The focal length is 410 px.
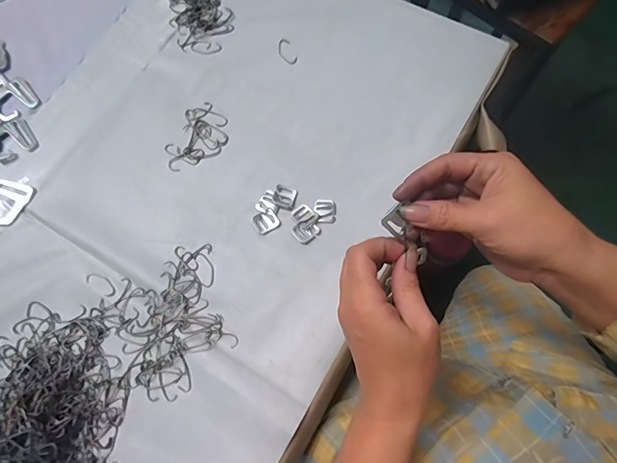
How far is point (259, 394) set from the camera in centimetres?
37.5

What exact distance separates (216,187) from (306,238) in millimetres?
115

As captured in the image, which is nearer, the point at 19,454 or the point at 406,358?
the point at 406,358

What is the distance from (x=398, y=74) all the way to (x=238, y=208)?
24.3 centimetres

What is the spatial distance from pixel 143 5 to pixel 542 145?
4.370 feet

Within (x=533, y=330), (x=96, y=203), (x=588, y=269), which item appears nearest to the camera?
(x=588, y=269)

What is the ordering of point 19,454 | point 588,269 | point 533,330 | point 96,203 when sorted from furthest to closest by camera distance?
point 533,330 → point 96,203 → point 19,454 → point 588,269

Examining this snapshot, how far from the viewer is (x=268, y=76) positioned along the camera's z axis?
1.594ft

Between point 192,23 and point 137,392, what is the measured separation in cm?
43.3

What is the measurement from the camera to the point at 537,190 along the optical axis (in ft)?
0.871

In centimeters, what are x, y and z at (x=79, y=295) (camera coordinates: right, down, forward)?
(-23.4, 6.6, 41.5)

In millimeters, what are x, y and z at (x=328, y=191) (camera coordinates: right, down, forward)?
(21, -43, 437)

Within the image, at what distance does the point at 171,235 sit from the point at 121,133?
5.54 inches

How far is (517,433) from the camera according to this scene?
0.880 ft

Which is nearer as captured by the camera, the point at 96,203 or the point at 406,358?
the point at 406,358

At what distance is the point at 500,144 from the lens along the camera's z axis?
46.1cm

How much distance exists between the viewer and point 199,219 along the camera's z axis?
16.99 inches

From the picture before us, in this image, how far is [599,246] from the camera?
25.6cm

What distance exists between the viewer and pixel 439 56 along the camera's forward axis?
1.562 feet

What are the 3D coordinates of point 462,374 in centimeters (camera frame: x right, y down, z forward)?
(15.0, 13.9, 39.5)

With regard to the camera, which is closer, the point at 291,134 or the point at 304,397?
the point at 304,397

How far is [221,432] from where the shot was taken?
36.7 centimetres

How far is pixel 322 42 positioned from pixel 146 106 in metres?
0.223
